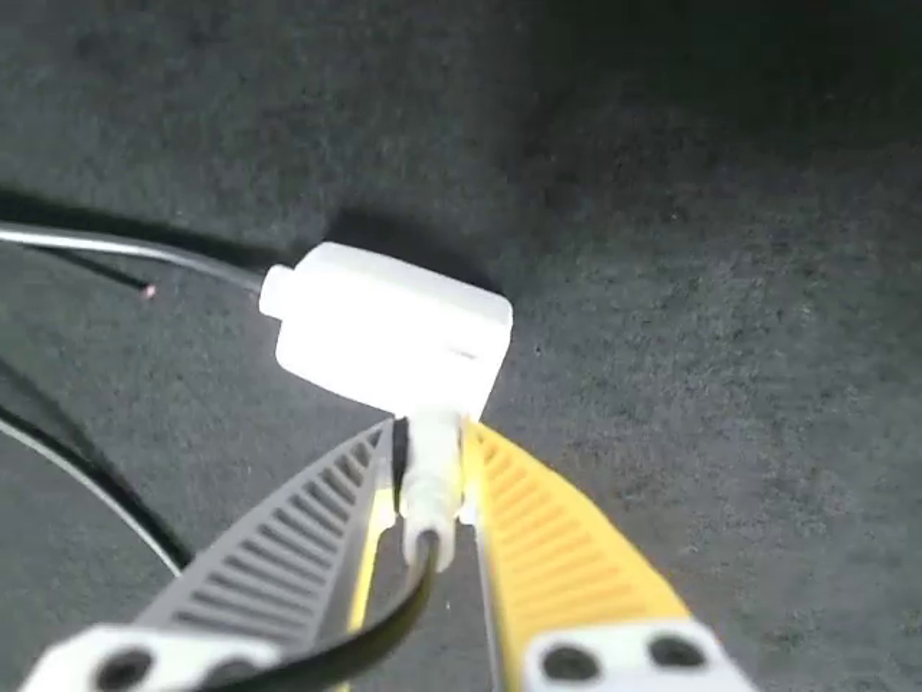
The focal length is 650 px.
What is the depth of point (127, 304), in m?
0.176
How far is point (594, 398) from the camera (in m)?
0.173
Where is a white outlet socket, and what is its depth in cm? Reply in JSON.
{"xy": [389, 338], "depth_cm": 14.9}
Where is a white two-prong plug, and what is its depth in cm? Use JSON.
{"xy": [430, 498], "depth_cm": 11.7}
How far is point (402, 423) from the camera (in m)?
0.137
